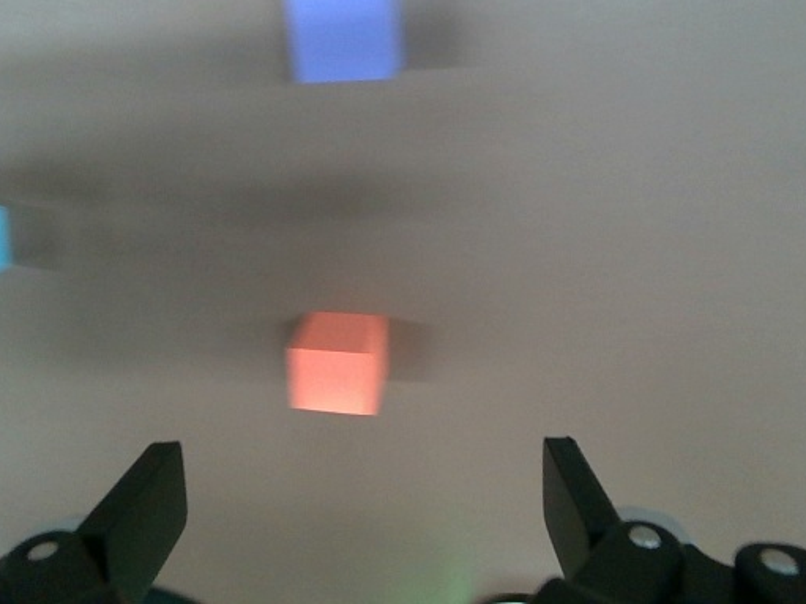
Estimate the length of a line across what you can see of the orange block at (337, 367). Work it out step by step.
Actual span ~ 8.2 cm
Opposite edges: (337, 313), (337, 412)
Apparent span = 412 - 313 = 99 px
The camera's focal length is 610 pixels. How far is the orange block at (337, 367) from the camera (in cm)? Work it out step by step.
Distance = focal length * actual span / apparent span = 610 * 8.2 / 99 = 50.5 cm
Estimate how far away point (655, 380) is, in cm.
51.4
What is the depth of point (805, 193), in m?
0.436
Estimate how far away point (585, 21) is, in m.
0.411
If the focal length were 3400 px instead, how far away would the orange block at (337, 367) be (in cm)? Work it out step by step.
Distance = focal length * actual span / apparent span = 3400 * 8.2 / 99 = 281.6 cm
